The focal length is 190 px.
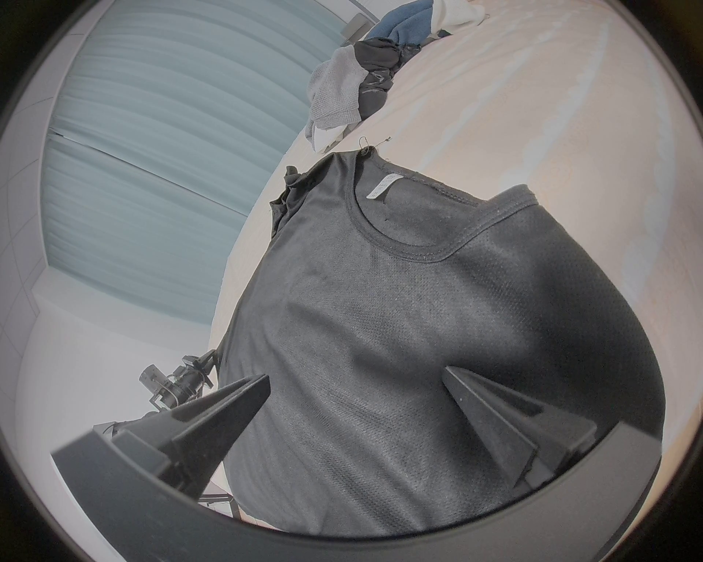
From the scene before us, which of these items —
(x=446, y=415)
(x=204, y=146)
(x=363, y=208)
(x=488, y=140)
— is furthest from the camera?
(x=204, y=146)

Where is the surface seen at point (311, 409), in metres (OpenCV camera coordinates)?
(-0.032, 0.105, 0.135)

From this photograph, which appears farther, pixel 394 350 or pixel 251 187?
pixel 251 187

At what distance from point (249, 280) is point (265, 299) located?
0.614ft

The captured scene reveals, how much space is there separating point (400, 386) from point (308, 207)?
26.1 centimetres

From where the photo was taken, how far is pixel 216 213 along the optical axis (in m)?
1.314

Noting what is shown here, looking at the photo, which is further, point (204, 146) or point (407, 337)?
point (204, 146)

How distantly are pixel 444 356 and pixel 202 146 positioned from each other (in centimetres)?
171.4

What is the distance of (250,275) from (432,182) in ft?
1.435

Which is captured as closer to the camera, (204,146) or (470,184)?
(470,184)

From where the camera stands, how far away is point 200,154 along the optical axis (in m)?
0.976

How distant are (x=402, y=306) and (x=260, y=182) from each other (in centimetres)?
160.6

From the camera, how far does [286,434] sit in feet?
0.480

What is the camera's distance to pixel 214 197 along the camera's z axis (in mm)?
1225

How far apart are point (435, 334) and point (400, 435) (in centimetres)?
5.7

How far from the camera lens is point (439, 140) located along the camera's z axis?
130mm

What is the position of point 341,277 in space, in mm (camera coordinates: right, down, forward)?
(-9, -3, 164)

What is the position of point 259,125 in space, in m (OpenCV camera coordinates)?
(-0.642, -1.092, 1.022)

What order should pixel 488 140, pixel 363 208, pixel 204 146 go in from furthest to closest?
pixel 204 146
pixel 363 208
pixel 488 140

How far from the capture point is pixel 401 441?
0.261 feet

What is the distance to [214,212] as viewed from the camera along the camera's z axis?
1.296 metres

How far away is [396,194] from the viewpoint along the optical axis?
0.141 meters

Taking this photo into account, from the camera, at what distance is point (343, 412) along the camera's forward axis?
0.113m
